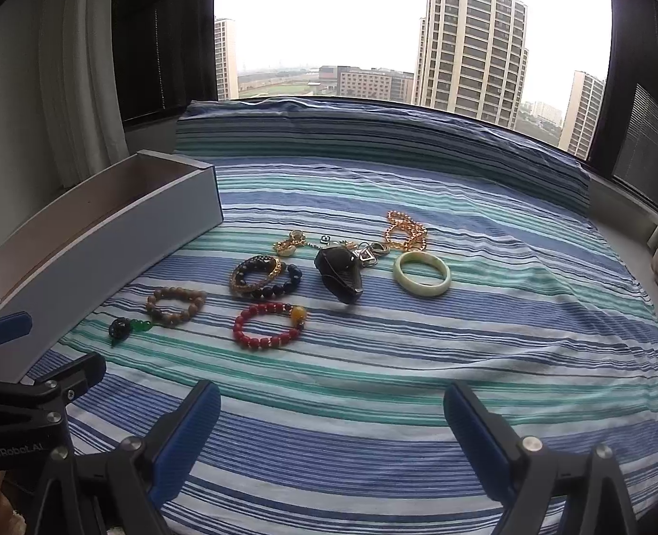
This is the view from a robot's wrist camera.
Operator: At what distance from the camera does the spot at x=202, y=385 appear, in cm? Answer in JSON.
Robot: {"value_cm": 9.8}
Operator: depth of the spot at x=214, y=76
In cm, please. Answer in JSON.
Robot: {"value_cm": 73.9}
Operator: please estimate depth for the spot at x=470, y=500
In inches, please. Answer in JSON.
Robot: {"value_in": 6.3}
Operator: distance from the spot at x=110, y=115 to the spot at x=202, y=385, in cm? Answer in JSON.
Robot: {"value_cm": 99.6}
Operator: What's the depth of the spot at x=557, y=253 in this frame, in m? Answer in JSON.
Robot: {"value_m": 0.432}
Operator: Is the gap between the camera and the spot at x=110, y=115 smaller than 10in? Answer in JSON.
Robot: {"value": false}
